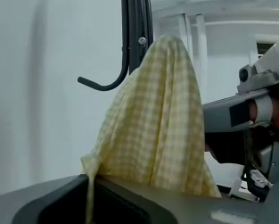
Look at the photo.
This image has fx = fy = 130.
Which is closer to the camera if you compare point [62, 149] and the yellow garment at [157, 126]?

It's the yellow garment at [157, 126].

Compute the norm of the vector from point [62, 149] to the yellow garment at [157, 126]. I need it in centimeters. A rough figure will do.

About 57 centimetres, straight-line.

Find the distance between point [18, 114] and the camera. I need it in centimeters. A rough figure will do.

Point [18, 114] sits about 34 centimetres away.

